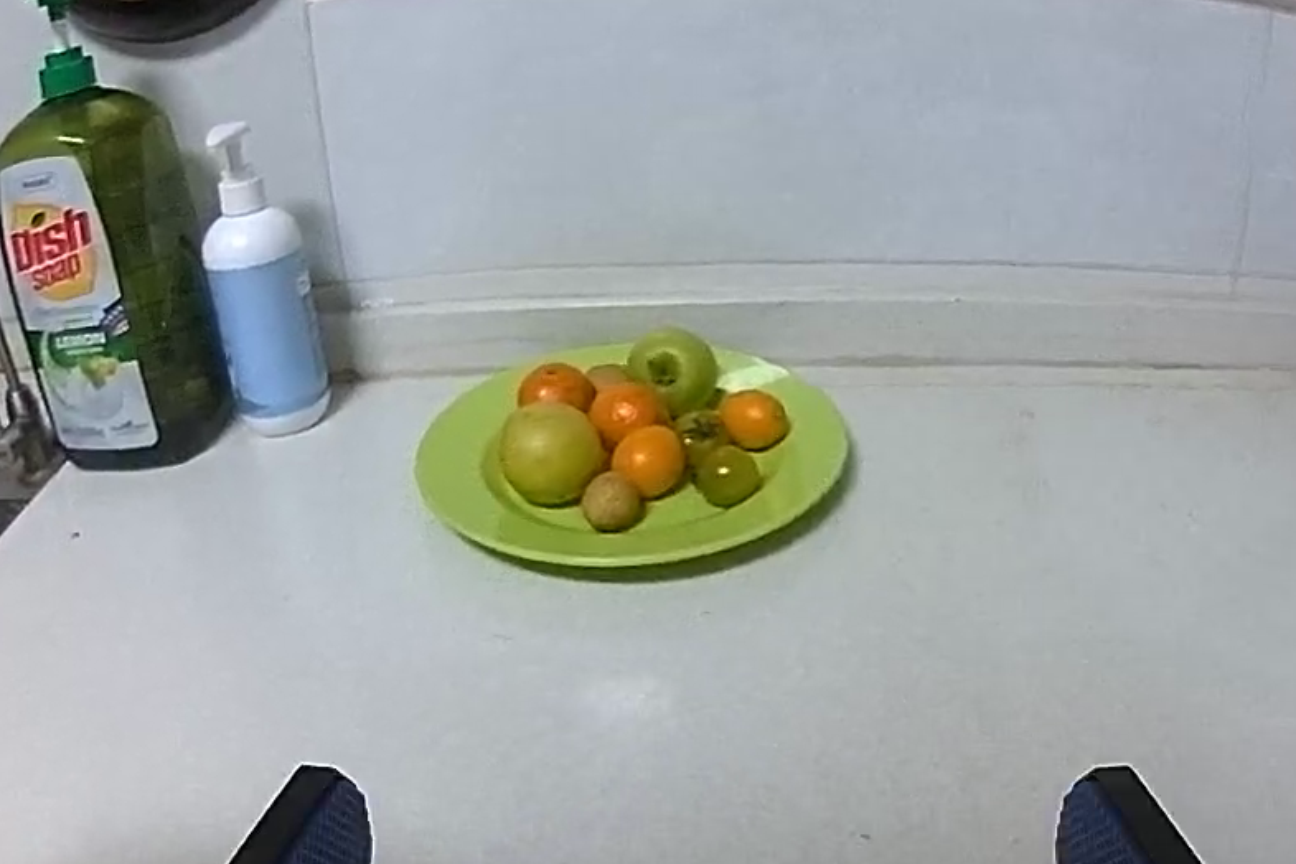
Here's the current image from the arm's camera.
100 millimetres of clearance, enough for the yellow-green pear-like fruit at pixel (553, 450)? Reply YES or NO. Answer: YES
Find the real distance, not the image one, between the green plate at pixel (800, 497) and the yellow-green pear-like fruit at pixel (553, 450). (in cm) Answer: 11.9 centimetres
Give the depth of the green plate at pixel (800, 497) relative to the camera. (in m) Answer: 0.479 metres
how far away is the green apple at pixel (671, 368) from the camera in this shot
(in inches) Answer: 21.8 inches
